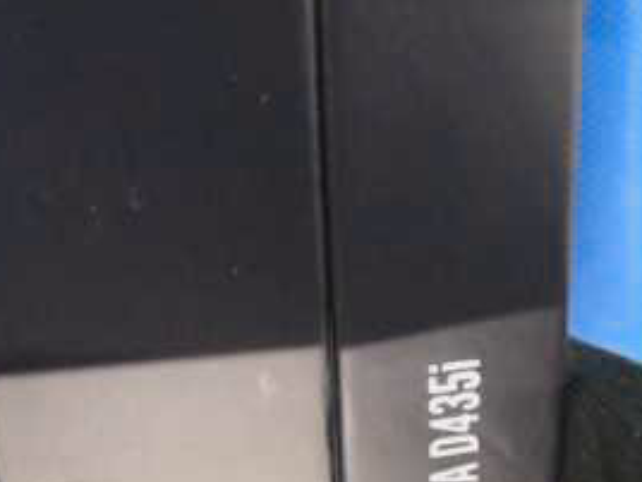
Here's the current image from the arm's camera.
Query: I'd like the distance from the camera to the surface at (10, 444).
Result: 0.140 metres
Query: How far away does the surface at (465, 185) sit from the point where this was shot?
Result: 0.135 metres
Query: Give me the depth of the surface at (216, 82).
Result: 0.129 metres
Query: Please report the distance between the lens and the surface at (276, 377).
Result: 0.141 metres
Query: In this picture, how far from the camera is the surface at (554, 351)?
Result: 0.143 metres
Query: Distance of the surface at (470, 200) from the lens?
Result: 0.136 metres
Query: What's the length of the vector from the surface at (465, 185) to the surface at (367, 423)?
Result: 0.025 metres
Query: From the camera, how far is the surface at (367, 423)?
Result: 0.144 metres
